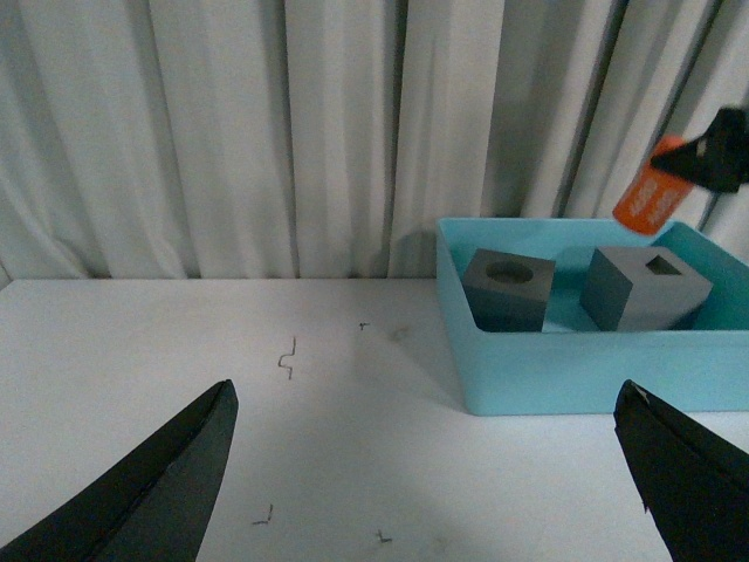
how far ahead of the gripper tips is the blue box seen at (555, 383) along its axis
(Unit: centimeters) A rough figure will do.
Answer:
23 centimetres
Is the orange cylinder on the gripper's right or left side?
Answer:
right
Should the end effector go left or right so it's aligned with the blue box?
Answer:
right
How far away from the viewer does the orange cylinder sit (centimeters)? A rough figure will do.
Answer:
35 centimetres
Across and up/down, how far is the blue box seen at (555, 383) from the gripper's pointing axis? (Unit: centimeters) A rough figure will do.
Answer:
right 15 centimetres, down 21 centimetres
